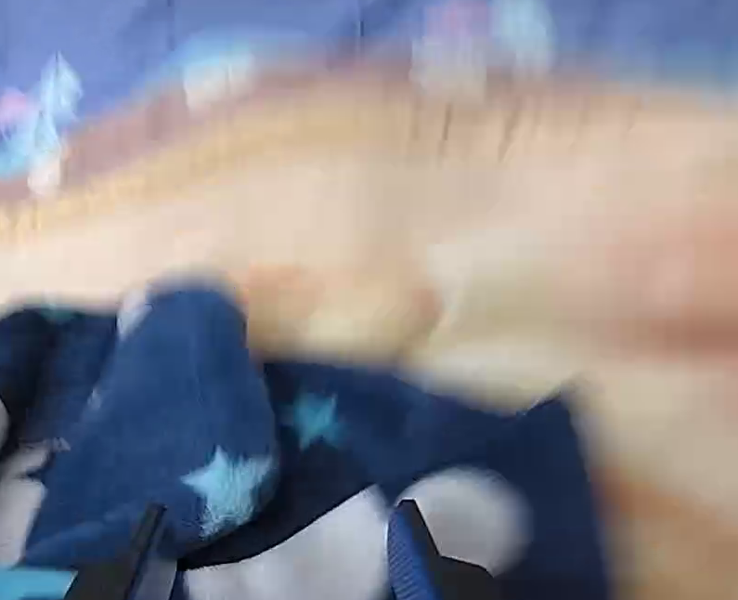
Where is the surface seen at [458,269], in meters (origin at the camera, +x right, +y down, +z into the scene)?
(0.039, -0.014, 0.249)

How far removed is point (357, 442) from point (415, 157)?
222mm

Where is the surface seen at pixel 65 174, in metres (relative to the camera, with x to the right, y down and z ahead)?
(-0.255, -0.116, 0.433)

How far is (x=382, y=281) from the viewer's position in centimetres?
24.5

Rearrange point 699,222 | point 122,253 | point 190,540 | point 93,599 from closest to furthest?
1. point 93,599
2. point 190,540
3. point 699,222
4. point 122,253

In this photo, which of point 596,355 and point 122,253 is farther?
point 122,253

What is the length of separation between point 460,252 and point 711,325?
134 mm

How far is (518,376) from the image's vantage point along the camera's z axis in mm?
213

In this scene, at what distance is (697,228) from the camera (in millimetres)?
275

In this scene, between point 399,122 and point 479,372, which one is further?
point 399,122

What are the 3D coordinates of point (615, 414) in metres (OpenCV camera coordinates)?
(0.093, 0.039, 0.195)

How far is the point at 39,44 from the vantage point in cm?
63.1

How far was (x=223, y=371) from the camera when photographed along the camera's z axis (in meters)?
0.17

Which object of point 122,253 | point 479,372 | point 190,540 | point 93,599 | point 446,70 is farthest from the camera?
point 446,70

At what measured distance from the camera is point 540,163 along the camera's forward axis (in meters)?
0.34

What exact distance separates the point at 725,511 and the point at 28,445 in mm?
254

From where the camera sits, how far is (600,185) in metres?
0.33

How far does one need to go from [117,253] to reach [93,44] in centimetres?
47.3

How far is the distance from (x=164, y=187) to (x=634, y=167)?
0.31 meters

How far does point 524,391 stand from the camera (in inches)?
8.04

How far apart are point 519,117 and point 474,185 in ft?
0.30

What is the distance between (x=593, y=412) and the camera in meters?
0.20

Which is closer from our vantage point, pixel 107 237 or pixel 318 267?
pixel 318 267
